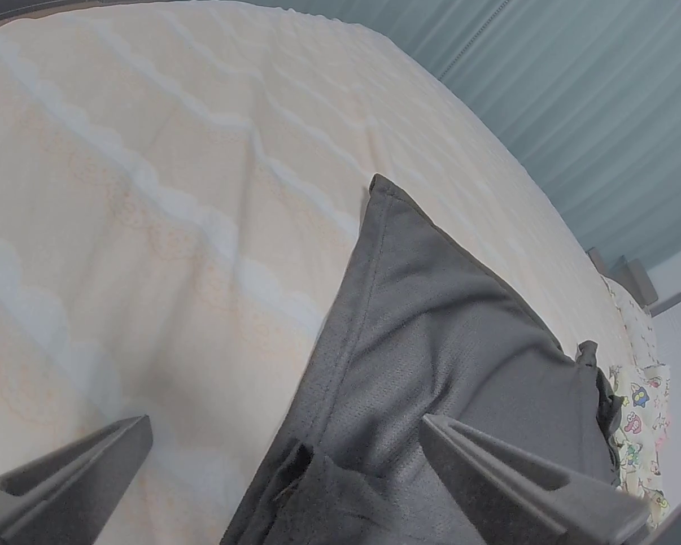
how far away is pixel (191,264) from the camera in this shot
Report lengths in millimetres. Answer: 110mm or so.
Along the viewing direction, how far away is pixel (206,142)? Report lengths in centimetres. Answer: That's 15.1cm.
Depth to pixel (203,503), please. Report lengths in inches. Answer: Maybe 2.8in.
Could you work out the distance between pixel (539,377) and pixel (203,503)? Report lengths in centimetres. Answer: That's roughly 29.0cm.
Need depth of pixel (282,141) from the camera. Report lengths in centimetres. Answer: It's about 19.7cm away.
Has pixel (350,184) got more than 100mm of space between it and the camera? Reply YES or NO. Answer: YES
